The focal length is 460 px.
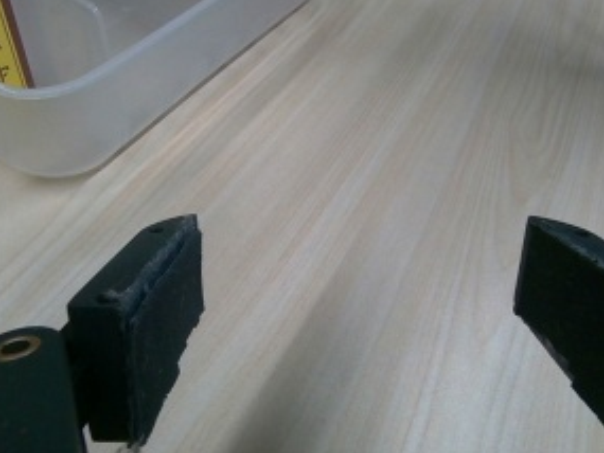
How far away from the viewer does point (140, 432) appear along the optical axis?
0.227 ft

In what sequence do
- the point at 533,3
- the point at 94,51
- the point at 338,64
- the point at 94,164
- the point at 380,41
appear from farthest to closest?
the point at 533,3, the point at 380,41, the point at 338,64, the point at 94,164, the point at 94,51

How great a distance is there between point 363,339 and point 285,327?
0.094 ft

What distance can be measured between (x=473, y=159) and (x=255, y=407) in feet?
0.530

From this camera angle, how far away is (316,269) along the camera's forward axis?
0.584 ft

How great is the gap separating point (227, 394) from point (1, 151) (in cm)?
11.2

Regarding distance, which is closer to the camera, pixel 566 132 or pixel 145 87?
pixel 145 87

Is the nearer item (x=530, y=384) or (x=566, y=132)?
(x=530, y=384)

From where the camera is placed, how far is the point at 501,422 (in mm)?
158

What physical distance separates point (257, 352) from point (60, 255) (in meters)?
0.076

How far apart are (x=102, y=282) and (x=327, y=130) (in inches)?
6.66

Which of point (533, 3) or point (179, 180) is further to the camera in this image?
point (533, 3)

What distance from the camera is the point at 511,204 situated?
21.9cm

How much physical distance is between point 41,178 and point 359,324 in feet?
0.432

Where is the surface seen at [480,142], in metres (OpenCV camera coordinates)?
(0.095, -0.045, 0.240)

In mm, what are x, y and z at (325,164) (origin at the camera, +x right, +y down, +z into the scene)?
(11, -29, 210)

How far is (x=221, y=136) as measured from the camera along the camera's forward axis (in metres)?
0.207

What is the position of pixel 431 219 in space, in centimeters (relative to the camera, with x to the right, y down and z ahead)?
(5.8, -0.3, 20.4)

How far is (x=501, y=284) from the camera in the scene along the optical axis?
0.626ft

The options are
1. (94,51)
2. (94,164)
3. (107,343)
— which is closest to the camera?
(107,343)

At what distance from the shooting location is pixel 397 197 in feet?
0.678

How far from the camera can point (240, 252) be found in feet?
0.578

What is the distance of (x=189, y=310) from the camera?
0.086 metres
